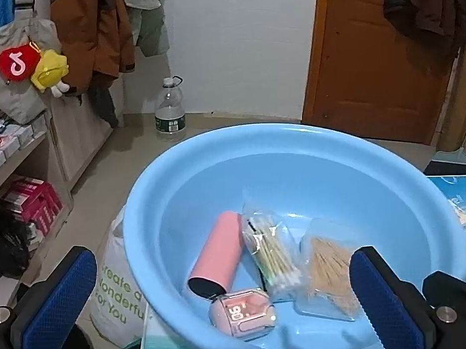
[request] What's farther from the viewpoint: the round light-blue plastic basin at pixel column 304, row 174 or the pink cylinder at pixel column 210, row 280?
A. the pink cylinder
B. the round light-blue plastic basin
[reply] B.
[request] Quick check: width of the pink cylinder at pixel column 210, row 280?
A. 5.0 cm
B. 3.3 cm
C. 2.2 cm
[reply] B.
